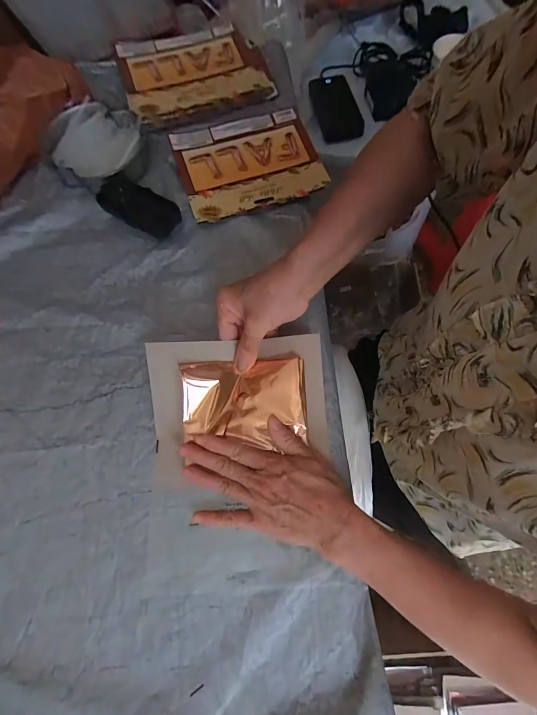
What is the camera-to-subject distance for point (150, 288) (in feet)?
1.546

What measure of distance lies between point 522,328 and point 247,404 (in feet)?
0.856

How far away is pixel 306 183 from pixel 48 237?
35.7 centimetres

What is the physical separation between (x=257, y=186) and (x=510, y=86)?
0.316 metres

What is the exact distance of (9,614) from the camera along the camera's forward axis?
0.321 m

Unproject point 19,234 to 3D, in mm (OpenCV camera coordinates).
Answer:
(-324, -150, 517)

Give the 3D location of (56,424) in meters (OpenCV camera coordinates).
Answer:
(-0.240, 0.086, 0.406)

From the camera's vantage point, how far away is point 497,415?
0.746 ft

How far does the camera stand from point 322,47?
80.9 centimetres

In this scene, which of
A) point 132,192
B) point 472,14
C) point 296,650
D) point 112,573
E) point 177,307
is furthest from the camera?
point 472,14

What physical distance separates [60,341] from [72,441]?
132 millimetres

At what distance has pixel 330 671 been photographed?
0.878 ft

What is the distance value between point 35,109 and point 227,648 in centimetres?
77.8

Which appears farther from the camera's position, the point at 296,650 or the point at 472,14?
the point at 472,14

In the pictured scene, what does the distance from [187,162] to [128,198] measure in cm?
10.0

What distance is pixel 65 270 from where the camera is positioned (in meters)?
0.494

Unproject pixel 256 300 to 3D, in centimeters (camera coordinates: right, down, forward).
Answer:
(-0.8, -5.0, 35.5)

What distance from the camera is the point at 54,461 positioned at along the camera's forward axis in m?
0.387

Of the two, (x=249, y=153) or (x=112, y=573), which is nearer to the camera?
(x=112, y=573)

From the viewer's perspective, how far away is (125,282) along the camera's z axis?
1.576ft

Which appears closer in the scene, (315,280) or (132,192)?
(315,280)

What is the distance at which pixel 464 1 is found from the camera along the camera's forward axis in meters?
0.783

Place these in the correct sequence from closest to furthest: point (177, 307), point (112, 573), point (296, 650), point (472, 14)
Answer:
point (296, 650) < point (112, 573) < point (177, 307) < point (472, 14)
